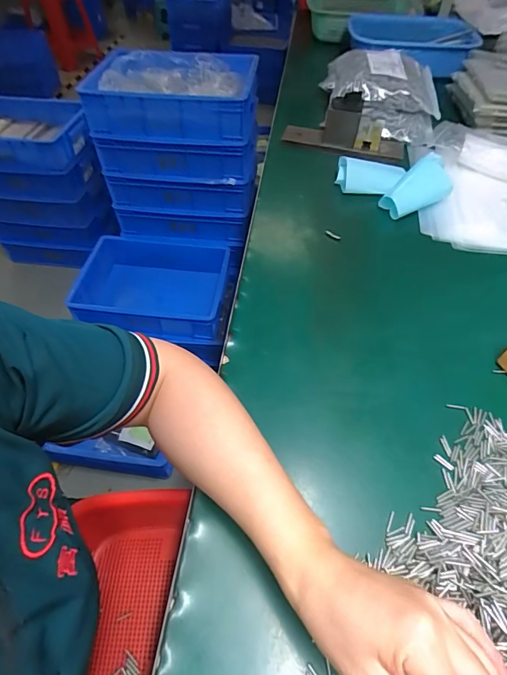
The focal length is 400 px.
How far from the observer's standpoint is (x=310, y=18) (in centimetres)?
107.9

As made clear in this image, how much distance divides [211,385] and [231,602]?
16.0cm

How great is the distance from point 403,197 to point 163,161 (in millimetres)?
702

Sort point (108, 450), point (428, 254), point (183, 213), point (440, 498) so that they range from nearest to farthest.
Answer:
1. point (440, 498)
2. point (428, 254)
3. point (108, 450)
4. point (183, 213)

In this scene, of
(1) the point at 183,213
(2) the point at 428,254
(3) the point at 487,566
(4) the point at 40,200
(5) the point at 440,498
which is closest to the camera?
(3) the point at 487,566

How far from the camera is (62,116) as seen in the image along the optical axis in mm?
1446

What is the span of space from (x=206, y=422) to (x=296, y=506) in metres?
0.09

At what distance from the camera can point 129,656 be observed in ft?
1.20

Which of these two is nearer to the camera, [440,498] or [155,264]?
[440,498]

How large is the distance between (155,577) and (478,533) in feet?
1.01

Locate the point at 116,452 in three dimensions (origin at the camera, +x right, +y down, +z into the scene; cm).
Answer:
(-36.0, 30.0, 104.1)

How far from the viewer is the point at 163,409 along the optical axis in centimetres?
33.2

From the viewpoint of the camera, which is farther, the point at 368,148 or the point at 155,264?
the point at 155,264

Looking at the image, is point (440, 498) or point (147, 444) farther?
point (147, 444)

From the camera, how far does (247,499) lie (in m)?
0.28

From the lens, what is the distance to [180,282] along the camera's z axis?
4.257 feet

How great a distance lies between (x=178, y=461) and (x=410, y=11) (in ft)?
3.93

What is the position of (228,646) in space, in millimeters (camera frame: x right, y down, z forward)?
(-17, 211, 271)

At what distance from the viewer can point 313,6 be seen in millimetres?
1040

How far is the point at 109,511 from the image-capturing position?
1.443 ft

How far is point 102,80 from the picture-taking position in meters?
1.02

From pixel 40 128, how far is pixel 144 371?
1.50 metres

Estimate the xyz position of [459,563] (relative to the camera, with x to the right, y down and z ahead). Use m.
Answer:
(0.153, 0.168, 0.295)
